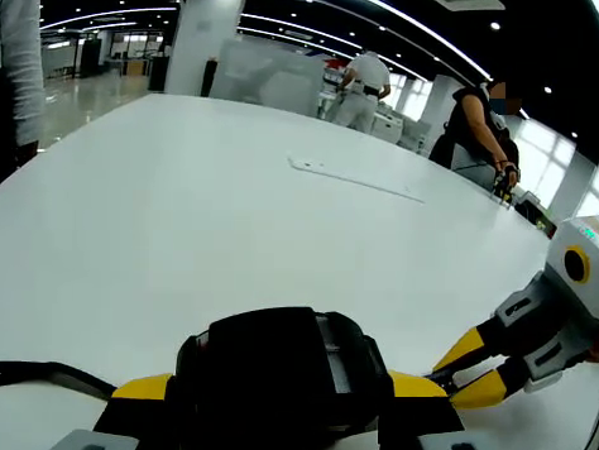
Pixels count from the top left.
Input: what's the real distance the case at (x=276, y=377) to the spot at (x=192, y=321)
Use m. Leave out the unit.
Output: 0.11
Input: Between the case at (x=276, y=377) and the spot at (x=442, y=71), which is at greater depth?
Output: spot at (x=442, y=71)
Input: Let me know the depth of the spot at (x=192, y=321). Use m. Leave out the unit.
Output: 0.16
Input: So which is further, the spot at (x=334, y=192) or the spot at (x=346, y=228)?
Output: spot at (x=334, y=192)
